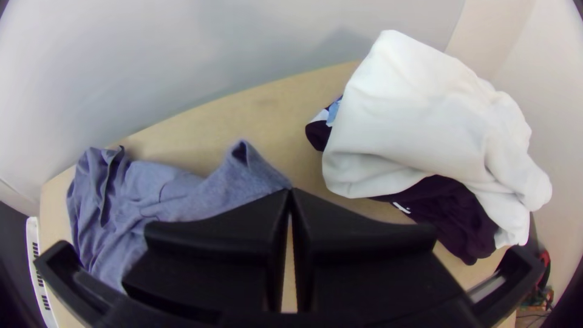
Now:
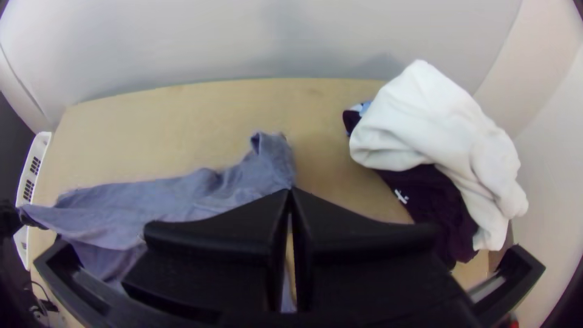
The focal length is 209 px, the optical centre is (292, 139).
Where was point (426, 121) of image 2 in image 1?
[421, 123]
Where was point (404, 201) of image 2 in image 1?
[407, 211]
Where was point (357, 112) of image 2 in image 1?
[324, 122]
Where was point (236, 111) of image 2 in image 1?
[186, 153]
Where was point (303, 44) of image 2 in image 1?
[240, 47]
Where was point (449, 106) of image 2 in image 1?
[440, 84]
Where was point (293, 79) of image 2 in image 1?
[240, 93]
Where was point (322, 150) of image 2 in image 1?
[293, 176]
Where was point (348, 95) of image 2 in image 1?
[308, 96]
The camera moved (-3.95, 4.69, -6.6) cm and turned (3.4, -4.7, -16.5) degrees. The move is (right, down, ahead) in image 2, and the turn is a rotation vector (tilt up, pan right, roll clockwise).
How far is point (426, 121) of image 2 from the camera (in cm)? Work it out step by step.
Same point in image 1: (421, 123)
Lens distortion: too large to triangulate
Estimated depth ≈ 20.0 cm
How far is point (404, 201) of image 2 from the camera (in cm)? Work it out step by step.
Same point in image 1: (407, 211)
Lens distortion: too large to triangulate
Estimated depth ≈ 25.9 cm
